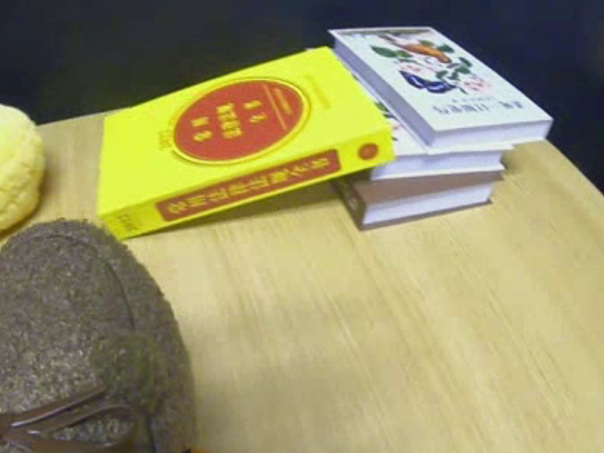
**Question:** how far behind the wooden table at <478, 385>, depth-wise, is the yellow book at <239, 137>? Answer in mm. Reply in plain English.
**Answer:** The difference in camera distance, the yellow book at <239, 137> minus the wooden table at <478, 385>, is 96 mm.

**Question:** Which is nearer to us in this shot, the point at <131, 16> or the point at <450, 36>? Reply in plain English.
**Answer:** Looking at the point at <131, 16> and the point at <450, 36>, the camera sits closer to the point at <131, 16>.

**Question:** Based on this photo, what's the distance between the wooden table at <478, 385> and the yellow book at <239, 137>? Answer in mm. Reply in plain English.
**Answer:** The direct distance between the wooden table at <478, 385> and the yellow book at <239, 137> works out to 317 mm.

